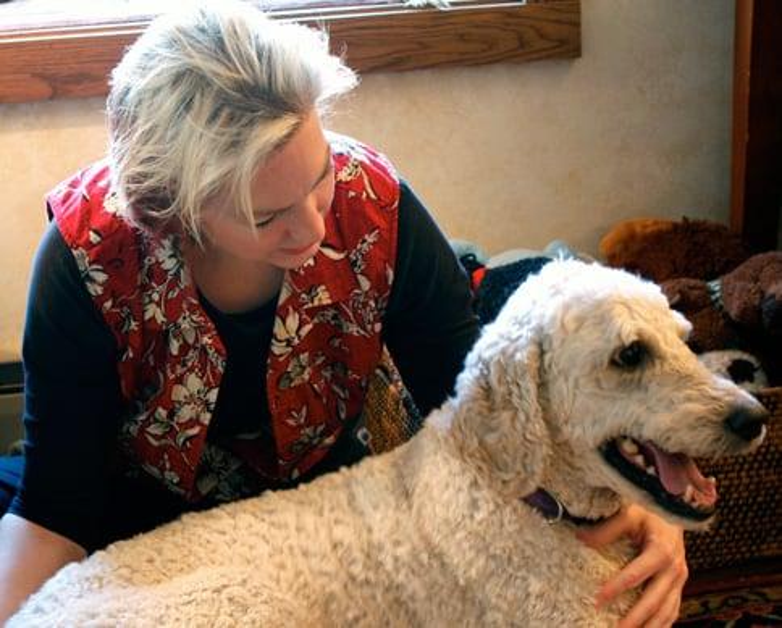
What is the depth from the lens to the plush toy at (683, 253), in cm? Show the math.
Opposite edges: (600, 250), (747, 250)
Real span across the line of sight ≈ 29.6 cm
Apparent span = 747 - 600 = 147 px
Focal length ≈ 990 px
Depth = focal length * real span / apparent span = 990 * 29.6 / 147 = 199.3 cm
